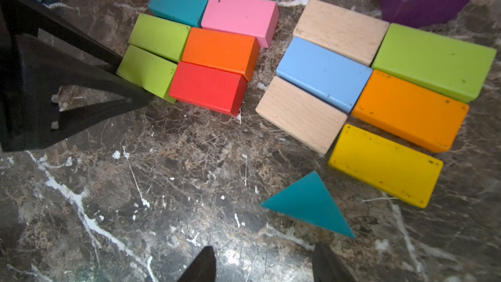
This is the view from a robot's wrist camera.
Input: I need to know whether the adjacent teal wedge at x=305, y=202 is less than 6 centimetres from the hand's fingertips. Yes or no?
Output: yes
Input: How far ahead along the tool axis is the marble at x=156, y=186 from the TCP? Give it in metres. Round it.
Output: around 0.07 metres
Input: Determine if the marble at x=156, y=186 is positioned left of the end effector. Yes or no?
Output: yes
